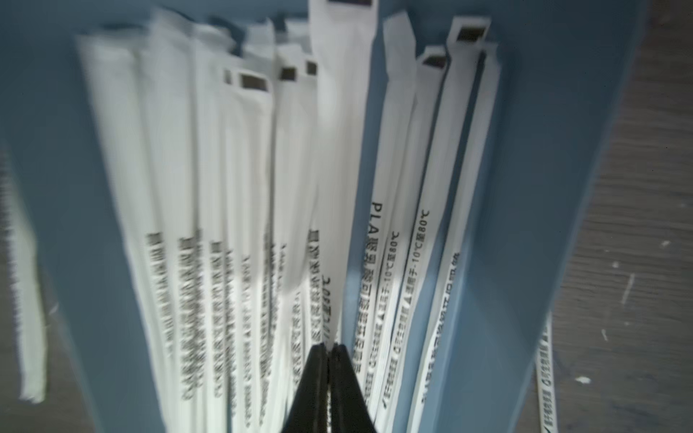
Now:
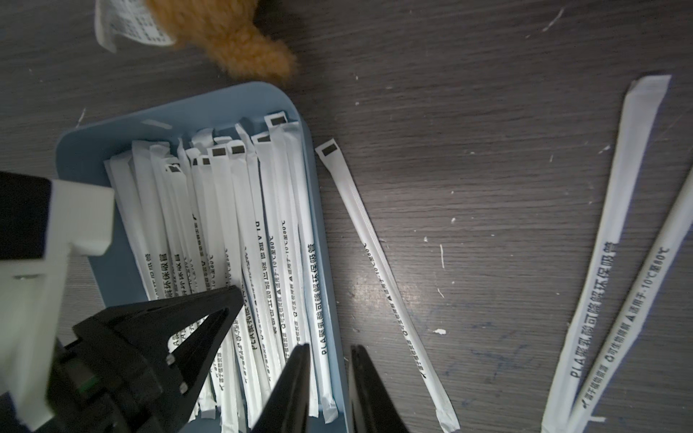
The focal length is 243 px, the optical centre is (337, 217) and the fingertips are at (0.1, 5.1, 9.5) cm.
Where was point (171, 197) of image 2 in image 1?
[228, 136]
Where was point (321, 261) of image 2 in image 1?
[462, 278]
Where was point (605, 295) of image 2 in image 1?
out of view
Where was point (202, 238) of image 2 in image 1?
[271, 219]
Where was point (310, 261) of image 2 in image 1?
[449, 278]
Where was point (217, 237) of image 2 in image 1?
[298, 220]
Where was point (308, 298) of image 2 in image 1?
[423, 329]
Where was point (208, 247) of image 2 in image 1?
[277, 232]
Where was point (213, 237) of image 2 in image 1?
[293, 217]
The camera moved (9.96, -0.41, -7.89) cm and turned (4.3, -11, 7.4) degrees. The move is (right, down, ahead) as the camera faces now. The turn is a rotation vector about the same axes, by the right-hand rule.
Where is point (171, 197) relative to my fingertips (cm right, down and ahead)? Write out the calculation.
Same point in image 1: (228, 136)
Lens distortion: small
Without the rotation = (228, 136) rotated by (-4.3, 11, -7.4) degrees = (274, 171)
Shift in x = 274 − 171 = 103 px
Pixels from centre = 274 − 337 = -63 px
Depth = (focal length × move right − pixels from centre × move ahead) ÷ shift = (243 × 9.96 − (-63) × (-7.89)) ÷ 103 = (2420.28 − 497.07) ÷ 103 = 1923.21 ÷ 103 = 18.7 cm
Right of the camera = (x − centre x) × depth ÷ focal length = (171 − 337) × 18.7 ÷ 243 = -12.8 cm
Down from the camera = (y − centre y) × depth ÷ focal length = (197 − 217) × 18.7 ÷ 243 = -1.5 cm
From the fingertips = (right, down, depth) − fingertips = (-12.8, -1.5, 18.7) − (0.1, 5.1, 9.5) = (-12.9, -6.6, 9.2) cm
Between the fingers? no
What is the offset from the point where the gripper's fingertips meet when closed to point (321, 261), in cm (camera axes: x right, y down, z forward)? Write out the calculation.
Same point in image 1: (462, 278)
Lens distortion: small
Without the rotation = (462, 278) rotated by (-4.3, 11, -7.4) degrees = (542, 285)
Shift in x = 542 − 321 = 221 px
Pixels from centre = 542 − 337 = 205 px
Depth = (focal length × move right − pixels from centre × move ahead) ÷ shift = (243 × 9.96 − 205 × (-7.89)) ÷ 221 = (2420.28 − (-1617.45)) ÷ 221 = 4037.73 ÷ 221 = 18.3 cm
Right of the camera ≈ -1.1 cm
Down from the camera ≈ 3.1 cm
From the fingertips = (right, down, depth) − fingertips = (-1.1, 3.1, 18.3) − (0.1, 5.1, 9.5) = (-1.2, -2.0, 8.8) cm
Between the fingers? no
